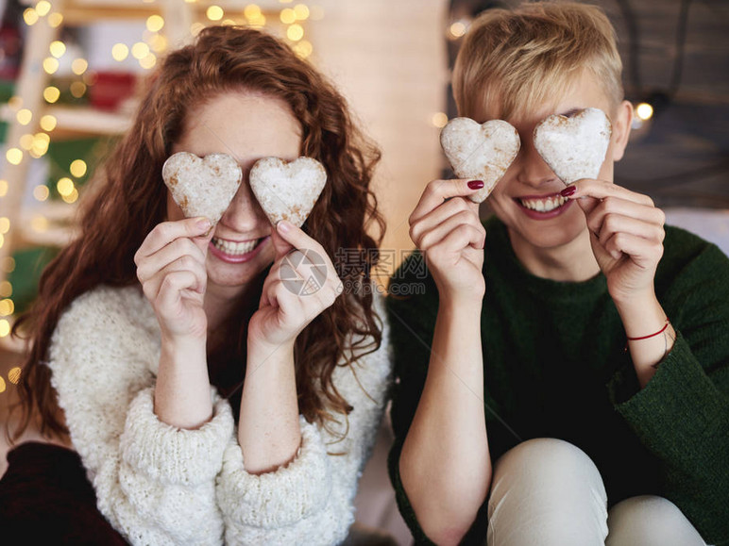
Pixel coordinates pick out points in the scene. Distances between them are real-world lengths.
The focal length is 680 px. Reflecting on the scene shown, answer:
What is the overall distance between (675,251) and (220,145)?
0.74 metres

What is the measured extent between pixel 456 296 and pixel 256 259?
0.32 m

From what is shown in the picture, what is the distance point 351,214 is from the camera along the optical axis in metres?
1.14

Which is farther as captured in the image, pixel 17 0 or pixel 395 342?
pixel 17 0

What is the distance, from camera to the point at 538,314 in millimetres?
1143

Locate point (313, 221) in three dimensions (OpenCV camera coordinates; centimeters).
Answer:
(-8, -8, 111)

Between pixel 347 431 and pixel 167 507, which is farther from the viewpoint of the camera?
pixel 347 431

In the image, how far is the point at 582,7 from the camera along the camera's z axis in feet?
3.46

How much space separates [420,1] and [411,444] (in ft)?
6.32

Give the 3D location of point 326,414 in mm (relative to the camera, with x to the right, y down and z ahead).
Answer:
(-60, 223, 1068)

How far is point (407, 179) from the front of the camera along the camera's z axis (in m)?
2.51

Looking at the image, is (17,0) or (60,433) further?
(17,0)

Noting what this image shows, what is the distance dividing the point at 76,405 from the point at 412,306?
1.80 feet

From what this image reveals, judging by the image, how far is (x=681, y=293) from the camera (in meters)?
1.05

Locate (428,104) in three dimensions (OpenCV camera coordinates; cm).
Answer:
(24, -63, 255)

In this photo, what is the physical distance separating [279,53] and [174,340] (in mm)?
471

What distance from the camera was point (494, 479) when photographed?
0.97m

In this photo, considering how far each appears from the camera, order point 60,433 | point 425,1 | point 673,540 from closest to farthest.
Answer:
point 673,540, point 60,433, point 425,1

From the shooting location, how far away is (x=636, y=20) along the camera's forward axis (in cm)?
202

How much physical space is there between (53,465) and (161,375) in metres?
0.30

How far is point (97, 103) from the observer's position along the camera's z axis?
7.47ft

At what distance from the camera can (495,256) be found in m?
1.20

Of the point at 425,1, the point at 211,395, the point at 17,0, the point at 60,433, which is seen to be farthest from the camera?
the point at 17,0
